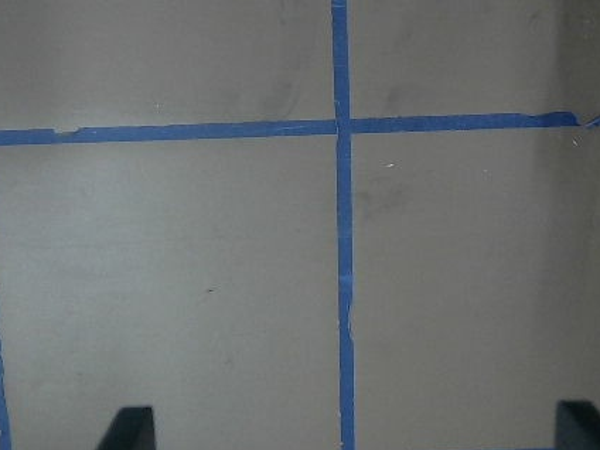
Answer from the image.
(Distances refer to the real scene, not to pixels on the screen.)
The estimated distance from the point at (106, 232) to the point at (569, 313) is 12.7 in.
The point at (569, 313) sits 17.9 in from the camera.
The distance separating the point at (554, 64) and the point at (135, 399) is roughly 14.4 in.
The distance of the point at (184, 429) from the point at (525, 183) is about 11.5 in.
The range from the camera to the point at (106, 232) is 17.6 in.
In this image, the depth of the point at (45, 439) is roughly 19.0 in.
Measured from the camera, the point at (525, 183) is 17.1 in away.
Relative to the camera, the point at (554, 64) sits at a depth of 16.4 in.
